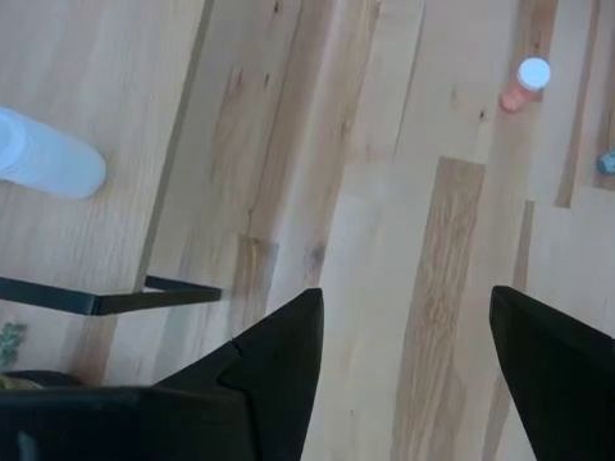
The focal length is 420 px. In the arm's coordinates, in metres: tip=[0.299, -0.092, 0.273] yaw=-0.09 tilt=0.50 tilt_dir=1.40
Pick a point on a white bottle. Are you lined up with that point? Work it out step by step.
White bottle: pixel (13, 147)
Where the gripper would land: (368, 300)
Error right in the image ≈ -0.171 m
Error up in the image ≈ 0.071 m
Image right, in the arm's axes = (cos(yaw), sin(yaw)) = (cos(-0.09), sin(-0.09)) = (0.996, -0.090)
Image up, in the arm's axes = (-sin(yaw), cos(yaw)) = (0.090, 0.996)
Move = error right * image right + error up * image up = -0.171 * (0.996, -0.090) + 0.071 * (0.090, 0.996) = (-0.164, 0.086) m
Target = tip + move = (0.299, -0.092) + (-0.164, 0.086) = (0.135, -0.006) m
Length of the move = sqrt((-0.164)^2 + 0.086^2) = 0.185 m
Lined up (within 0.02 m)? 0.185 >= 0.02, so no
